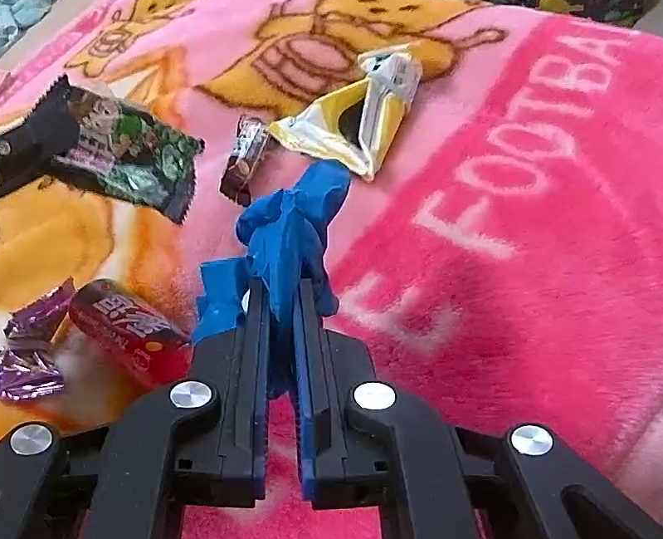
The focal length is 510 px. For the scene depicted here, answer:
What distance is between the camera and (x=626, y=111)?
0.743ft

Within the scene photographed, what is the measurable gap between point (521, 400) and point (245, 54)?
32.5 centimetres

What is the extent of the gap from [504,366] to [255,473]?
0.438ft

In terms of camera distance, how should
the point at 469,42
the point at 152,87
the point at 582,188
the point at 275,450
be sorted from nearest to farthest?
1. the point at 275,450
2. the point at 582,188
3. the point at 469,42
4. the point at 152,87

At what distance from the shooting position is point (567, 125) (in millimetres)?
238

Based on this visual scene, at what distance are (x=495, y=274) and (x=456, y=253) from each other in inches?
0.82

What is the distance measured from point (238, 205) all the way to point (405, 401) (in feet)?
0.694

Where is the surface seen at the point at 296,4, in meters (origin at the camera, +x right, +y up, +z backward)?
(-0.027, 0.224, -0.391)

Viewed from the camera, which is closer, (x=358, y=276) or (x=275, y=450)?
(x=275, y=450)

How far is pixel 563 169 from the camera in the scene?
8.84 inches

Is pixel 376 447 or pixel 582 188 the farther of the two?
pixel 582 188

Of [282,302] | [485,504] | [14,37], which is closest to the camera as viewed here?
[485,504]

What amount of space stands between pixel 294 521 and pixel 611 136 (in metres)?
0.222

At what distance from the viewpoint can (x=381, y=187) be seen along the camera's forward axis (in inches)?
10.14

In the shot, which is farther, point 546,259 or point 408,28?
point 408,28

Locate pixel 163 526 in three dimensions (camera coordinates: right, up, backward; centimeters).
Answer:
(-2.1, -3.6, -6.0)

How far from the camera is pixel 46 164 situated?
0.172 m

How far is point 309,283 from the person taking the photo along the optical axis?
0.118 meters

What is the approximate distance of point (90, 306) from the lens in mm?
225

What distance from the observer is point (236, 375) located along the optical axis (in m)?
0.092

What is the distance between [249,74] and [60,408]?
0.840ft

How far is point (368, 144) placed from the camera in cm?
26.3

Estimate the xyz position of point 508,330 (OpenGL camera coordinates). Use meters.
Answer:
(0.069, -0.026, -0.191)
